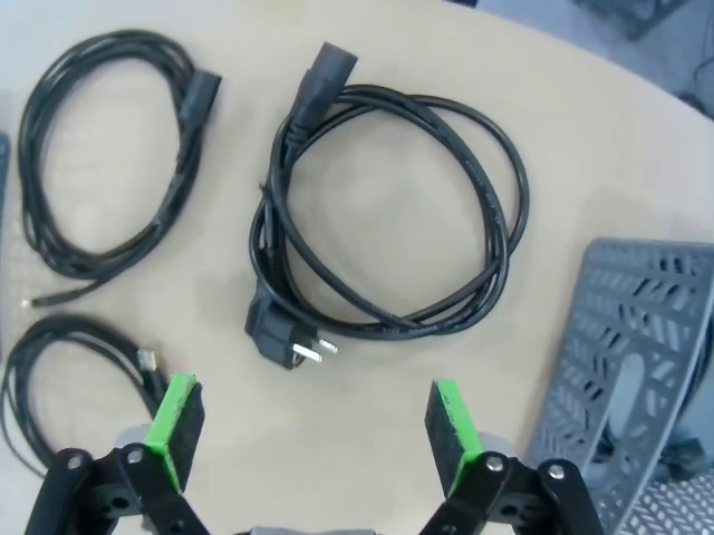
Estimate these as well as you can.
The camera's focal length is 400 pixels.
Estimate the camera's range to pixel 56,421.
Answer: about 25.9 centimeters
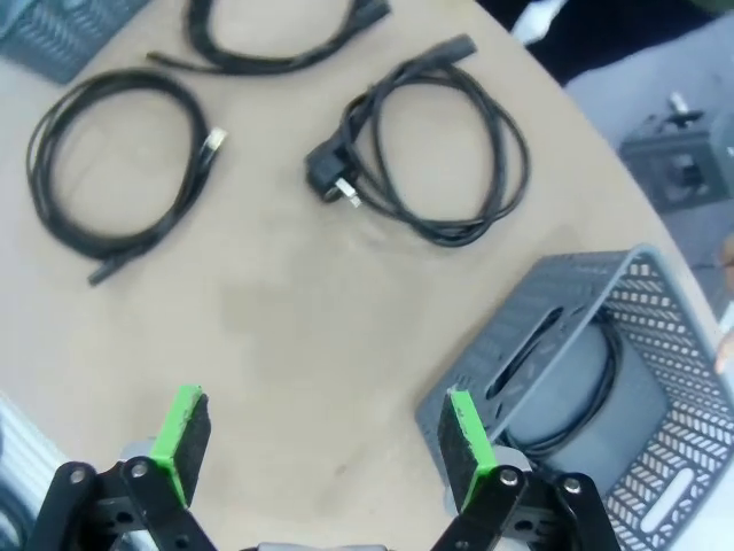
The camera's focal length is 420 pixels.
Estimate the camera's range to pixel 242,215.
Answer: about 32.1 centimeters
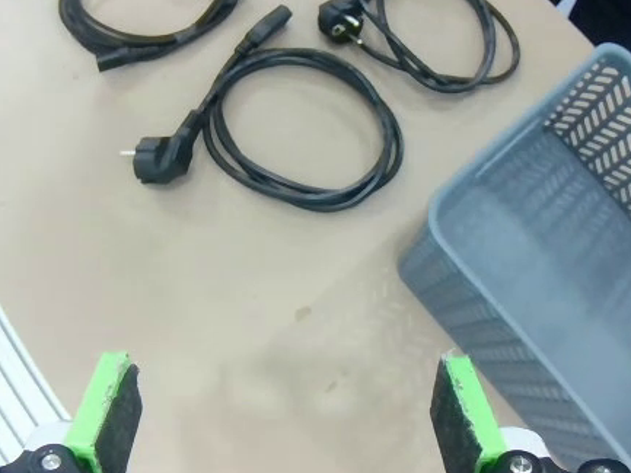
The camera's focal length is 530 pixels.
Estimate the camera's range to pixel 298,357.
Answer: about 38.3 centimeters
